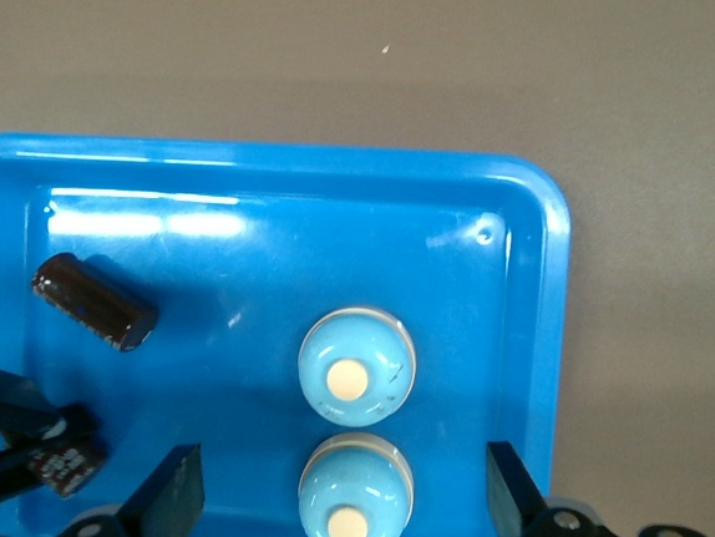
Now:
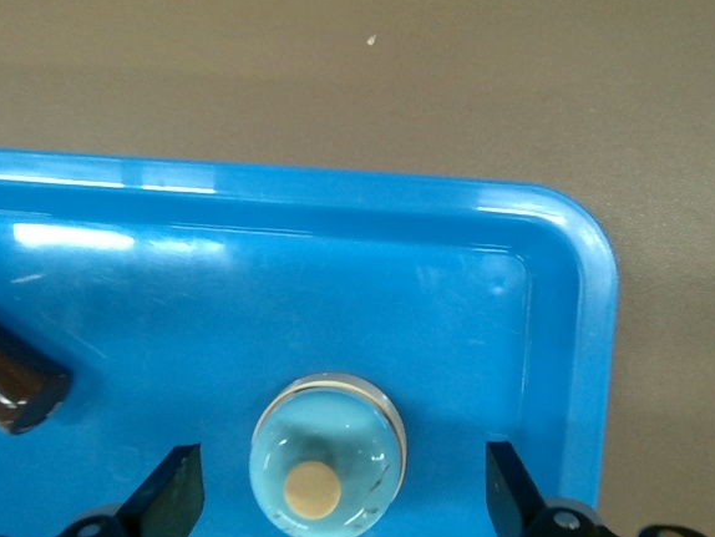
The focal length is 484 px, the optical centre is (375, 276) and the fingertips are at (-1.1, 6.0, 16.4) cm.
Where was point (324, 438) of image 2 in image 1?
[355, 345]
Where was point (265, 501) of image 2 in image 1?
[311, 393]
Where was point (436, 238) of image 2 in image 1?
[437, 200]
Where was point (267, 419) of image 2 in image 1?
[311, 335]
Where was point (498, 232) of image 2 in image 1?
[484, 194]
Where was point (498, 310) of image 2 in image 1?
[486, 255]
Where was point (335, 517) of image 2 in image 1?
[364, 401]
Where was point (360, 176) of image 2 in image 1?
[376, 151]
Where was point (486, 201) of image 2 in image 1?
[474, 168]
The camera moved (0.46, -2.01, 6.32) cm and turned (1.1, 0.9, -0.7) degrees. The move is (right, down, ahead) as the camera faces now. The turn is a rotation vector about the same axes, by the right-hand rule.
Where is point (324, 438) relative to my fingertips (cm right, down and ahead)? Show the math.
Match in image 1: (355, 345)
Lens distortion: small
With the camera's turn undone = (355, 345) rotated by (-1.1, -0.9, 0.7) degrees = (346, 354)
Parallax in y = 354 − 438 = -84 px
Pixels from centre = 354 − 276 = 78 px
Depth = (focal length × move down − pixels from centre × move ahead) / parallax = (484 × (-2.01) − 78 × 6.32) / (-84) = (-972.84 − 492.96) / (-84) = -1465.8 / (-84) = 17.4 cm
Right of the camera = (x − centre x) × depth / focal length = (324 − 375) × 17.4 / 484 = -1.8 cm
Down from the camera = (y − centre y) × depth / focal length = (438 − 276) × 17.4 / 484 = 5.8 cm
From the fingertips = (right, down, depth) − fingertips = (-1.8, 5.8, 17.4) − (-1.1, 6.0, 16.4) = (-0.7, -0.2, 1.0) cm
Would closing now pinch that exact spot? maybe
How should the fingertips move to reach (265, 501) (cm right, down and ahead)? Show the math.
Match in image 1: (311, 393)
Lens distortion: small
With the camera's turn undone = (311, 393) rotated by (-1.1, -0.9, 0.7) degrees = (301, 402)
Parallax in y = 402 − 501 = -99 px
Pixels from centre = 402 − 276 = 126 px
Depth = (focal length × move down − pixels from centre × move ahead) / parallax = (484 × (-2.01) − 126 × 6.32) / (-99) = (-972.84 − 796.32) / (-99) = -1769.16 / (-99) = 17.9 cm
Right of the camera = (x − centre x) × depth / focal length = (265 − 375) × 17.9 / 484 = -4.1 cm
Down from the camera = (y − centre y) × depth / focal length = (501 − 276) × 17.9 / 484 = 8.3 cm
From the fingertips = (right, down, depth) − fingertips = (-4.1, 8.3, 17.9) − (-1.1, 6.0, 16.4) = (-3.0, 2.3, 1.5) cm
Would closing now pinch that exact spot? no
